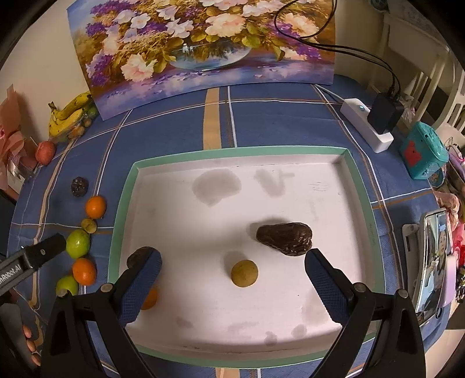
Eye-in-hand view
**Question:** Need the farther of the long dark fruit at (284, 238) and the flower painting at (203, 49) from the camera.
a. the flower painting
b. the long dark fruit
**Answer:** a

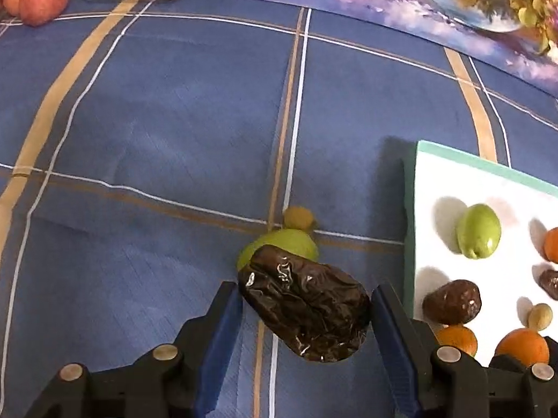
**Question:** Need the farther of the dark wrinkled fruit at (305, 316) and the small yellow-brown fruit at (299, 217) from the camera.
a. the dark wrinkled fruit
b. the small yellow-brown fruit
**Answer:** b

